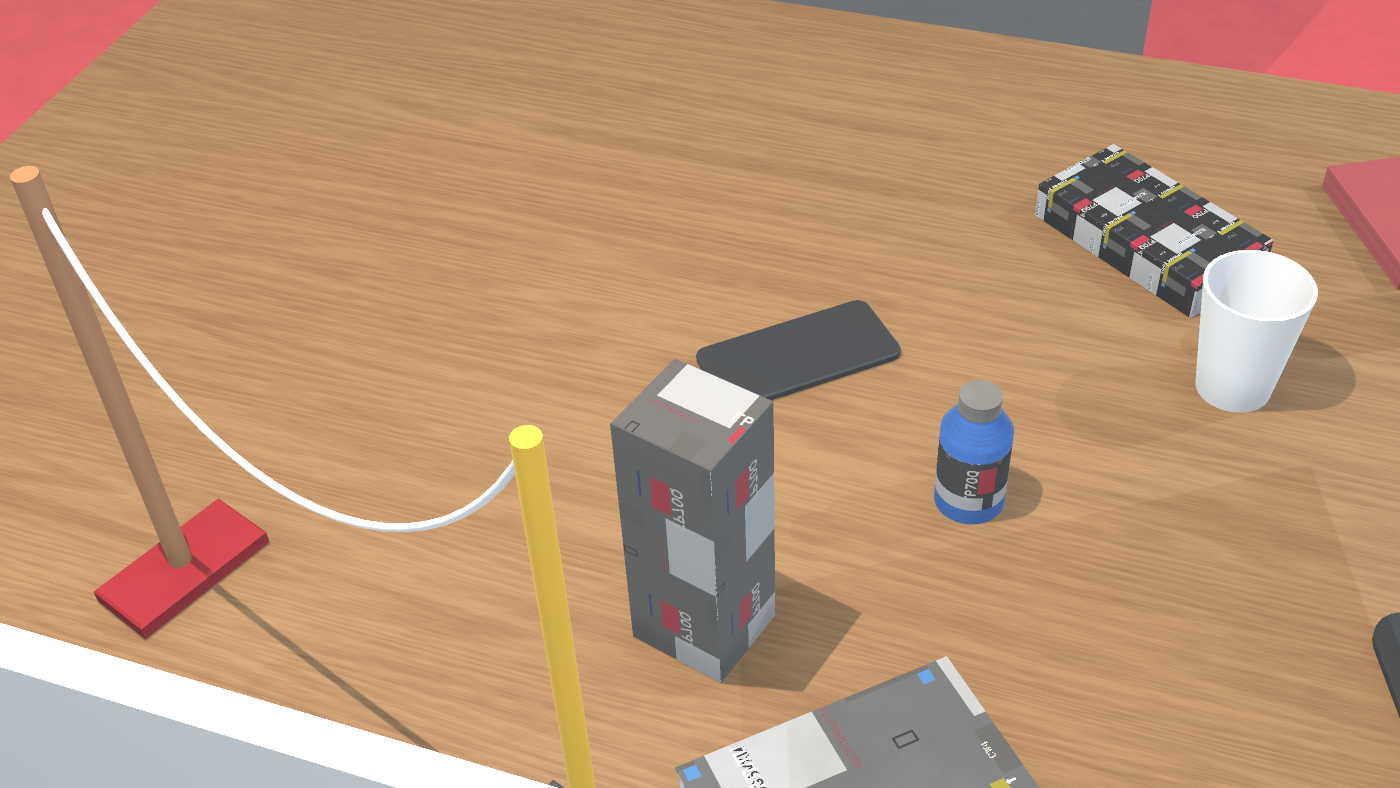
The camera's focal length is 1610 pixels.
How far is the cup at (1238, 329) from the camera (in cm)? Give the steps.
True span ≈ 12.2 cm
Opposite edges: (1205, 400), (1275, 254)
Span in pixels = √((1275 − 1205)² + (400 − 254)²) = 162 px
Distance = focal length × true span ÷ span in pixels = 1610 × 12.2 ÷ 162 = 121.2 cm
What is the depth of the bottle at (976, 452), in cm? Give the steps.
True span ≈ 5.0 cm
Opposite edges: (938, 448), (1010, 456)
Span in pixels = √((1010 − 938)² + (456 − 448)²) = 72 px
Distance = focal length × true span ÷ span in pixels = 1610 × 5.0 ÷ 72 = 111.8 cm
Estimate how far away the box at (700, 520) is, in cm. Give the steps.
True span ≈ 9.9 cm
Opposite edges: (621, 521), (774, 520)
Span in pixels = √((774 − 621)² + (521 − 520)²) = 153 px
Distance = focal length × true span ÷ span in pixels = 1610 × 9.9 ÷ 153 = 104.2 cm
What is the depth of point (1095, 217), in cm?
136.9
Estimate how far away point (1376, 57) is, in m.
2.814
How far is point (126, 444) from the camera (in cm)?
106.6
